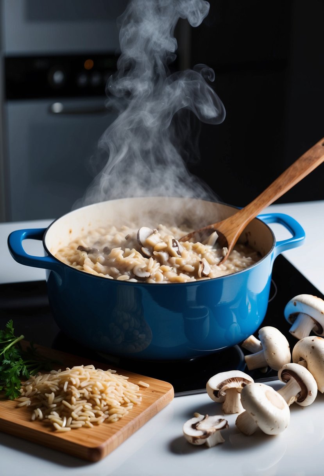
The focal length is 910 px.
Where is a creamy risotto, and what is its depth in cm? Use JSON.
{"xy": [152, 255], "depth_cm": 92.7}
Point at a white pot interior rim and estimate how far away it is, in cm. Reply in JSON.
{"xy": [147, 217], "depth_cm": 106.8}
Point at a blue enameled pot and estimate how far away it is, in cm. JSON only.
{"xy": [155, 304], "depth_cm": 82.2}
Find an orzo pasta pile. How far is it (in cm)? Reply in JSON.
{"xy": [79, 397], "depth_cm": 78.7}
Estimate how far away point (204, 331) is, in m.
0.843
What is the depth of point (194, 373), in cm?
86.6
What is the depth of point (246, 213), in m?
0.983
